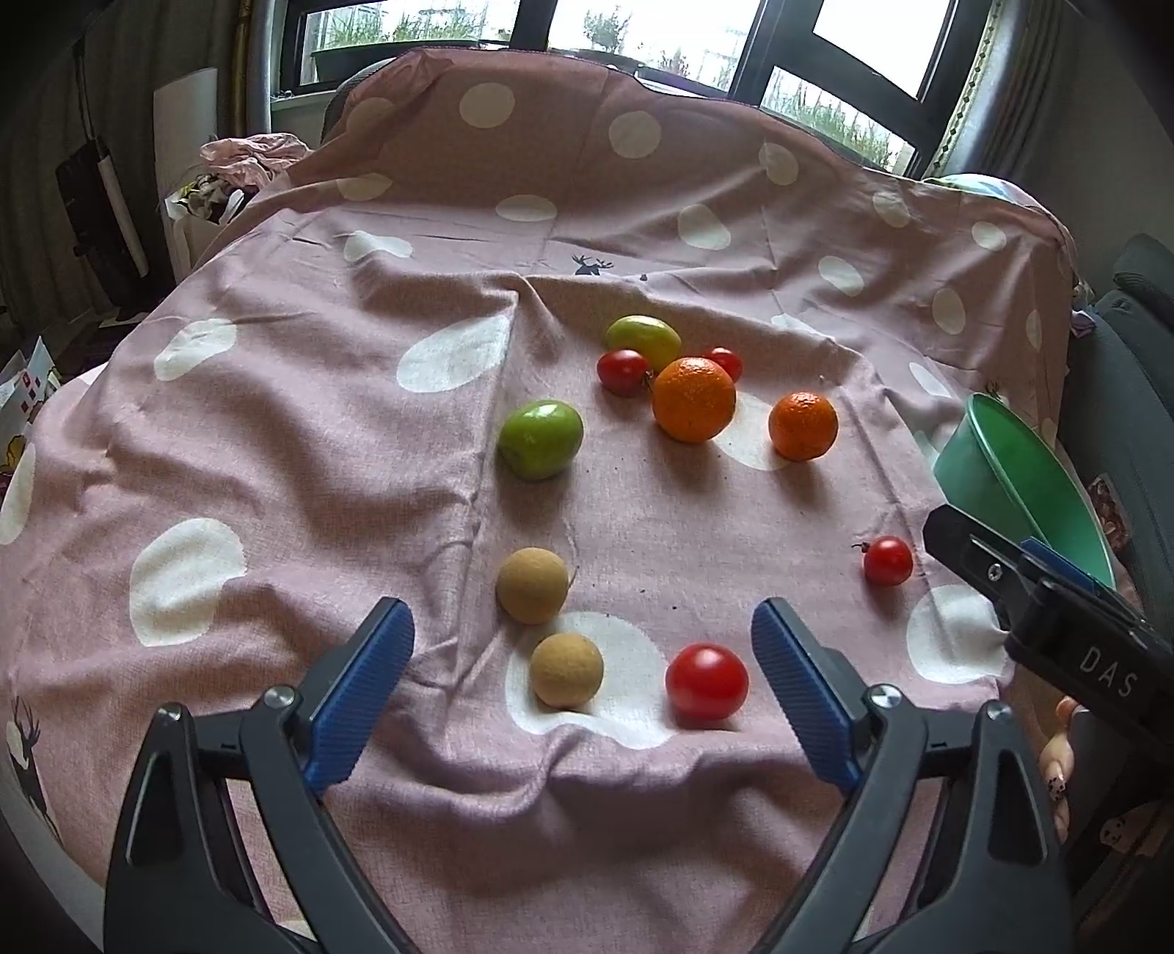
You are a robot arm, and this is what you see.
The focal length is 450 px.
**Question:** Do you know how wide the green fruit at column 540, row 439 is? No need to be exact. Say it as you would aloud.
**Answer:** forty millimetres

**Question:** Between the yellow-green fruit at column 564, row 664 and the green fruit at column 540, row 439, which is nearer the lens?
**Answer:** the yellow-green fruit

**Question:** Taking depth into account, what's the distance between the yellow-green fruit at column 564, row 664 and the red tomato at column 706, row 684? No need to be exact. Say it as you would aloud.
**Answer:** forty-nine millimetres

